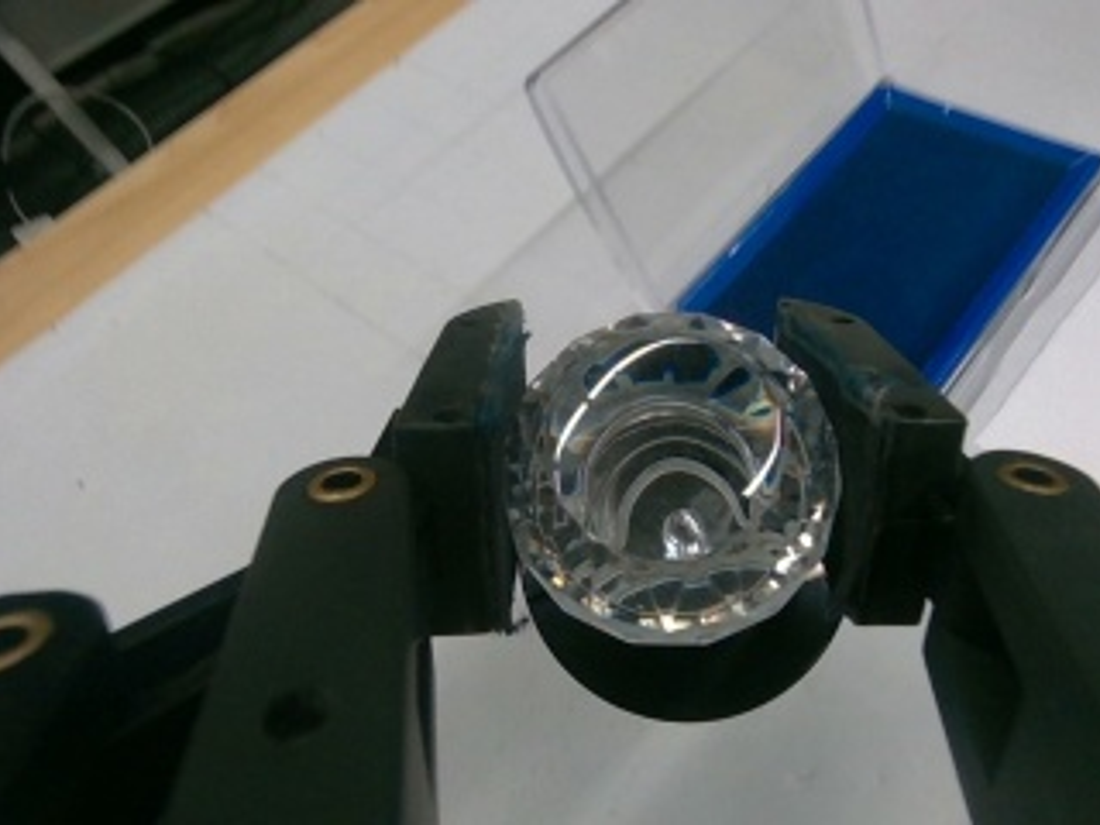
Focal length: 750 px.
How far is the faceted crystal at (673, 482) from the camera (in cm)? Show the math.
Real span ≈ 4.1 cm
Opposite edges: (673, 314), (673, 641)
Apparent span = 641 - 314 = 327 px
Depth = focal length · real span / apparent span = 750 · 4.1 / 327 = 9.4 cm
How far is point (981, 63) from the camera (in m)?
0.303
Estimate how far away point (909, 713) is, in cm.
18.5
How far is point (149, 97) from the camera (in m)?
1.589
